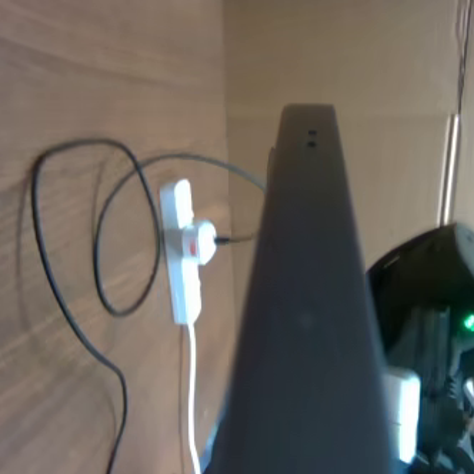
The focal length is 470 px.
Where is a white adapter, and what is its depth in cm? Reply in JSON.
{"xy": [190, 234], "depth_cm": 62.3}
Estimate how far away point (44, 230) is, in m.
0.382
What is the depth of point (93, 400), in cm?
46.4
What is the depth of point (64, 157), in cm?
40.5
